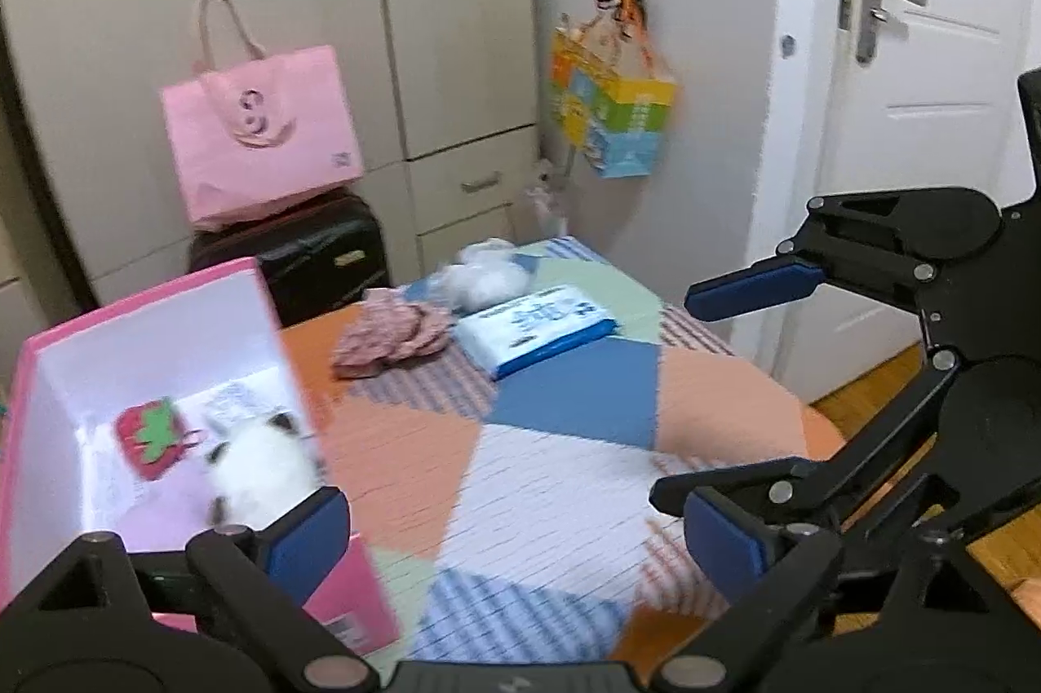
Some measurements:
From the camera, how far is the black suitcase?
(A) 198.9 centimeters
(B) 140.9 centimeters
(C) 99.8 centimeters
Answer:
C
closer one? the pink tote bag / the blue-and-white flat pack
(A) the pink tote bag
(B) the blue-and-white flat pack
Answer:
B
What is the real-world size of the blue-and-white flat pack at its longest?
(A) 11.8 centimeters
(B) 5.5 centimeters
Answer:
A
Depth reading at the pink floral cloth?
(A) 46.4 centimeters
(B) 26.6 centimeters
Answer:
A
How do the patchwork tablecloth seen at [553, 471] and the white plush compare, which is closer to the camera?
(A) the white plush
(B) the patchwork tablecloth
Answer:
A
